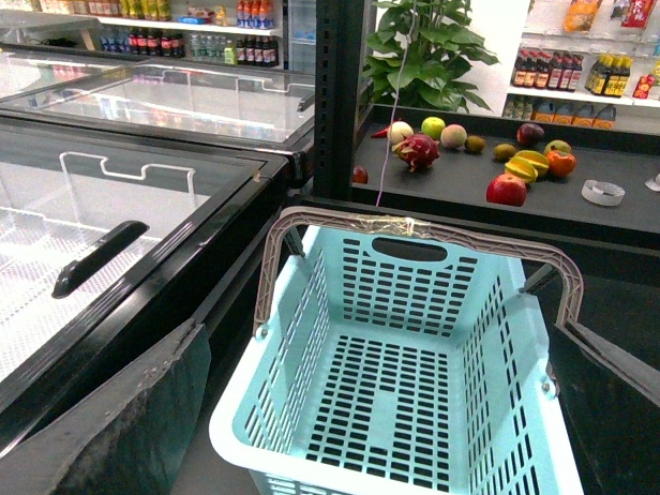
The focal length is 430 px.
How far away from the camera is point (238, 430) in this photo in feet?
1.18

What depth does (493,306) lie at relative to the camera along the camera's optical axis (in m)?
0.57

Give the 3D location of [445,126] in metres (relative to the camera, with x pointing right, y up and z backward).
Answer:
(0.402, 0.421, -1.489)

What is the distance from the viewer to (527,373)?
414 millimetres

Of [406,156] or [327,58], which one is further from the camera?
[406,156]

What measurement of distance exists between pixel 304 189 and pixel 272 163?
4.58 inches

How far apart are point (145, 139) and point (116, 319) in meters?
0.61

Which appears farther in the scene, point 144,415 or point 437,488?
point 437,488

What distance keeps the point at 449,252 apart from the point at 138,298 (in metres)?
0.42

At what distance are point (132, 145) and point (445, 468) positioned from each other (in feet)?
2.87

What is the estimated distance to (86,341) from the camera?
0.46 metres

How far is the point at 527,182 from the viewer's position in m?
1.23

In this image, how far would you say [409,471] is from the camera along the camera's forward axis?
0.51 metres

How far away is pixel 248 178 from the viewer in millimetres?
837

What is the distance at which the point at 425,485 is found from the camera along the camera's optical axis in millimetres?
500

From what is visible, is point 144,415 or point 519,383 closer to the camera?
point 144,415

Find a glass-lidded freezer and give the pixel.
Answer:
(121, 203)

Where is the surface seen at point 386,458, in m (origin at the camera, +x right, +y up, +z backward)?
(0.070, -0.260, -0.522)
